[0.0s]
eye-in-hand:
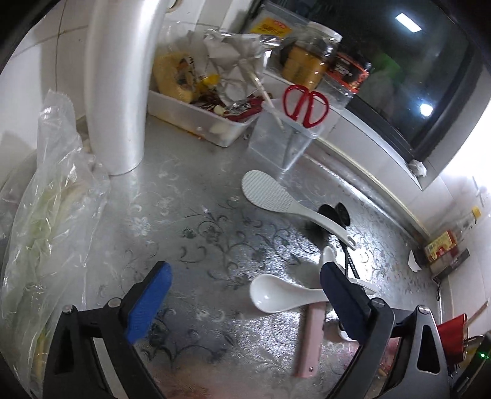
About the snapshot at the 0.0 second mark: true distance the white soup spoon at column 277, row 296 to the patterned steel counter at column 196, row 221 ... 12.1 cm
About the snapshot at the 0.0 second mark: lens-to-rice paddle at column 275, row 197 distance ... 27.2 cm
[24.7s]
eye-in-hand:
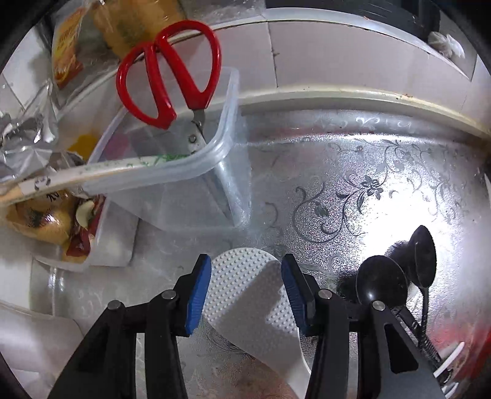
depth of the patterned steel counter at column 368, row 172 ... 14.8 cm
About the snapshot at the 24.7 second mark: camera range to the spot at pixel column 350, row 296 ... 10.9 cm
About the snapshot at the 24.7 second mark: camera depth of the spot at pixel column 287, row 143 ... 17.6 cm
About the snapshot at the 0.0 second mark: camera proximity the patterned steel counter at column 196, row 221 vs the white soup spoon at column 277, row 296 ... the white soup spoon
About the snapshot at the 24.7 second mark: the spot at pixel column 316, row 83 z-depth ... 12.9 cm
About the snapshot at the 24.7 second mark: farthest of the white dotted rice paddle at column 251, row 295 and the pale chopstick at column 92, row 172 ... the white dotted rice paddle
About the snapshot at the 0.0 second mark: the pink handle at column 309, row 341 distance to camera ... 15.7 cm
